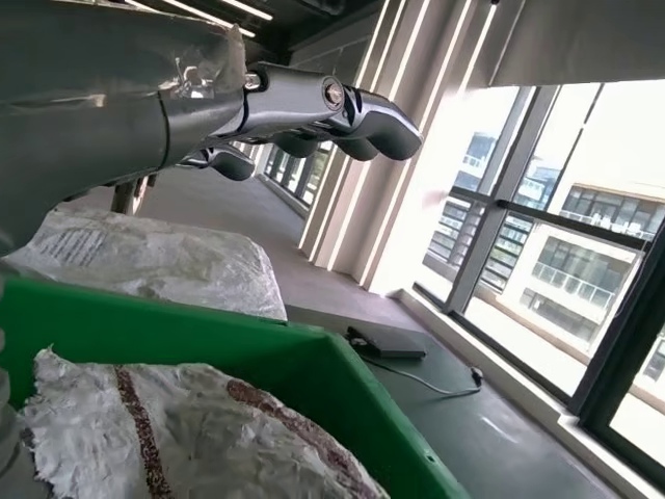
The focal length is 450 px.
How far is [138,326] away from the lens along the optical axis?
29.0 cm

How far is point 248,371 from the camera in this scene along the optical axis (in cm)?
32.5

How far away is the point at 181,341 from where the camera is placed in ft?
0.990

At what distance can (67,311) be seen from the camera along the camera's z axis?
0.273 meters

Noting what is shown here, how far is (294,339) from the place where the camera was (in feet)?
1.088

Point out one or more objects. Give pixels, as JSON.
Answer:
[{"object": "box wall", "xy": [317, 364]}, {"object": "parcel", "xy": [192, 438]}]

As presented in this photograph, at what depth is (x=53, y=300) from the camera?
0.883ft
